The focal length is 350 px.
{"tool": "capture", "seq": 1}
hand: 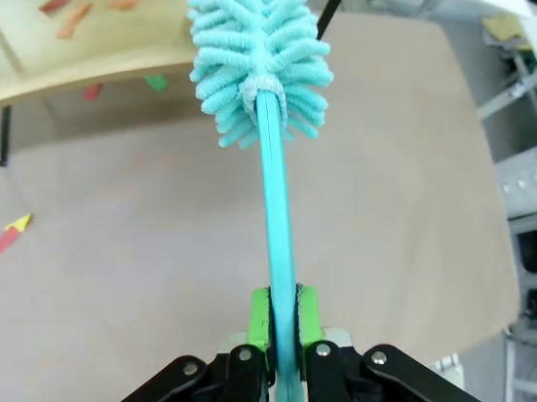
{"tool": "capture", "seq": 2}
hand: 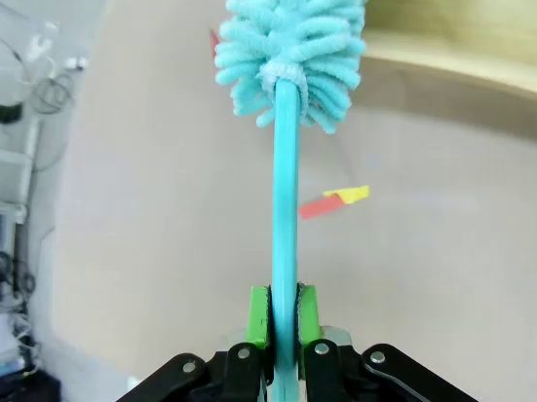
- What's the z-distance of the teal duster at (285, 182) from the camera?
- Close to 13.8cm.
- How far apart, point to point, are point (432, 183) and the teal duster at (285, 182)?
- Estimated: 29.3cm.
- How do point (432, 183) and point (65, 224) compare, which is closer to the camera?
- That would be point (432, 183).
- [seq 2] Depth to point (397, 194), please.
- Roughly 37.9cm.
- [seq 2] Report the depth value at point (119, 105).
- The depth is 47.9cm.
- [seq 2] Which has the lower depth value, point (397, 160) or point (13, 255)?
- It's point (397, 160).
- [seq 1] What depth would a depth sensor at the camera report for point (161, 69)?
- Maybe 30.6cm.
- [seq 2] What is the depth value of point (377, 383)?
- Looks like 9.2cm.
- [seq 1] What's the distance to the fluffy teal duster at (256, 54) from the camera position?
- About 14.5cm from the camera.
